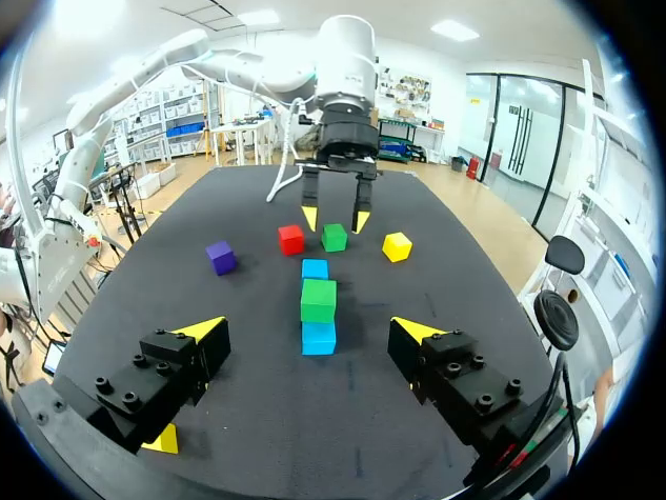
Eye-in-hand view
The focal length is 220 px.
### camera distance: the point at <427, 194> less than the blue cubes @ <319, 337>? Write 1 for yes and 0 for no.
0

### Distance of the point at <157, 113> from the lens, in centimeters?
Looks like 277.3 cm.

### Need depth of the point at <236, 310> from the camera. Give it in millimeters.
It's roughly 233 mm from the lens.

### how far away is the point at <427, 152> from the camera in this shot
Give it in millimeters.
About 3896 mm.

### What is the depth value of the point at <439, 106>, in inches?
I'd estimate 138.8 in.

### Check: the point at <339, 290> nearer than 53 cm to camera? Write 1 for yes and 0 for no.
1

